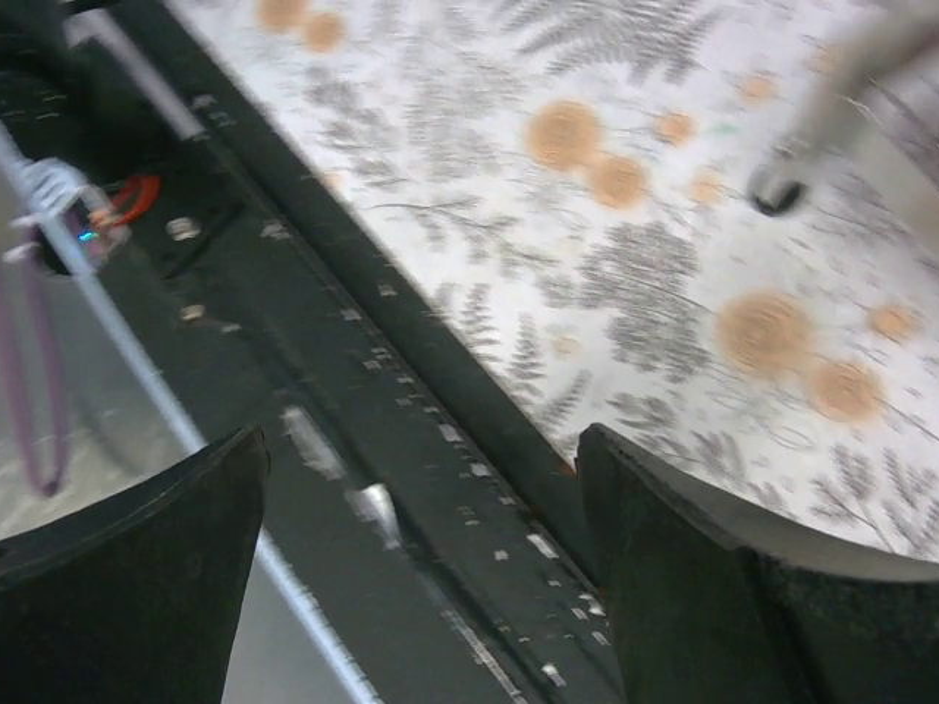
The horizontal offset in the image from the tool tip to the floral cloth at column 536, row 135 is 6 centimetres right.
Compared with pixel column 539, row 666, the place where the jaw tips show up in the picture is higher.
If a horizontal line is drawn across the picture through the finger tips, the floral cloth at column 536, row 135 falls above it.
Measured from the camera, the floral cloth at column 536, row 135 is 35 centimetres away.
